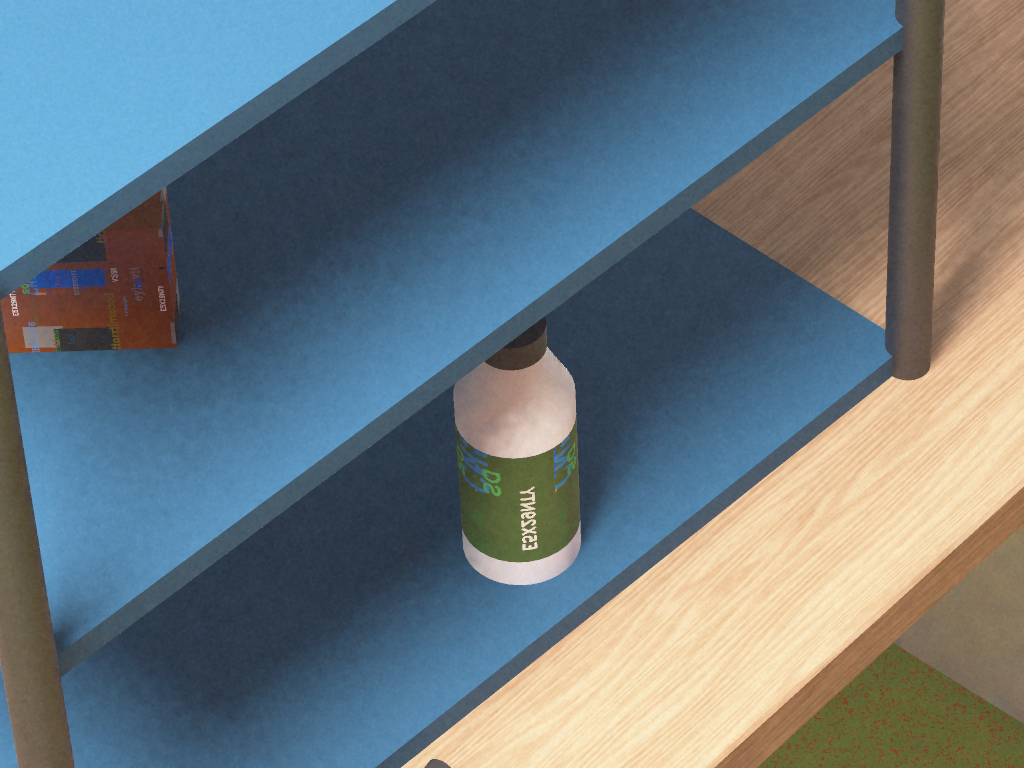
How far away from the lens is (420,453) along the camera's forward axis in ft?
6.873

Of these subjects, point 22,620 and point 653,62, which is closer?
point 22,620

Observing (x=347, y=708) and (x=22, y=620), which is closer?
(x=22, y=620)

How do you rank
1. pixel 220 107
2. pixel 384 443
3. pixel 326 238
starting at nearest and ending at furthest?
pixel 220 107 < pixel 326 238 < pixel 384 443

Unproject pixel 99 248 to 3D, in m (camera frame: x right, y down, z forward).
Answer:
(-0.163, -0.053, 1.822)

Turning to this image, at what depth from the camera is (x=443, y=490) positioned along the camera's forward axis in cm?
207.8

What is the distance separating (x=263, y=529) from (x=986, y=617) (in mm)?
950

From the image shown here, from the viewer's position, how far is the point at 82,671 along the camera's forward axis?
2.010 m

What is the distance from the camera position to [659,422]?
2.103 m

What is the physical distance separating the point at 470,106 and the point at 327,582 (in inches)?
9.08

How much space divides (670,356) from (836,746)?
86.2 cm

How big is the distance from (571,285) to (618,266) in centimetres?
28.8

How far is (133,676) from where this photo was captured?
2.007 m

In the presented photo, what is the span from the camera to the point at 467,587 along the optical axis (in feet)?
6.682

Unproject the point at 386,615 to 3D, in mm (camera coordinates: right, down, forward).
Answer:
(-55, 102, 2027)

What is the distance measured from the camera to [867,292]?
2176 mm

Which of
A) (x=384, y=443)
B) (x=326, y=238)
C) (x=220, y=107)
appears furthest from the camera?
(x=384, y=443)

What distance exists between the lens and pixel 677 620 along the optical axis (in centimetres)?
203.6

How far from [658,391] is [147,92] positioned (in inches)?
19.76

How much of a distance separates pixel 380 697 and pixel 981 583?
97.2 centimetres

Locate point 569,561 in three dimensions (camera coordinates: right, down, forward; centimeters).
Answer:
(2.5, 7.8, 204.1)

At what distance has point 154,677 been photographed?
2006 millimetres
